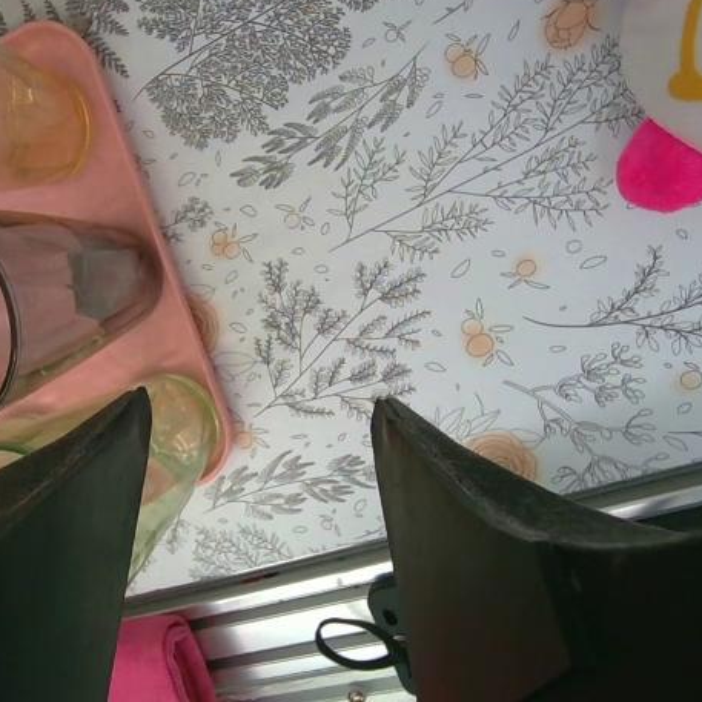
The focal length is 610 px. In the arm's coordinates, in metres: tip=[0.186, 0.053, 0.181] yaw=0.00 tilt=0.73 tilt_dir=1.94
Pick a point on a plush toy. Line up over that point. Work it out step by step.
Plush toy: pixel (688, 22)
Going straight down, the gripper lands at: (368, 304)
Error right in the picture ≈ 0.112 m
Error up in the picture ≈ 0.109 m
Picture right, in the arm's axes = (cos(yaw), sin(yaw)) = (cos(0.00), sin(0.00)) = (1.000, 0.000)
Picture up, in the arm's axes = (-sin(yaw), cos(yaw)) = (0.000, 1.000)
Move = error right × picture right + error up × picture up = 0.112 × (1.000, 0.000) + 0.109 × (0.000, 1.000) = (0.112, 0.109) m
Target = tip + move = (0.186, 0.053) + (0.112, 0.109) = (0.298, 0.162) m
Distance to move = √(0.112² + 0.109²) = 0.156 m
Lined up before moving (within 0.02 m)? 0.156 ≥ 0.02, so no
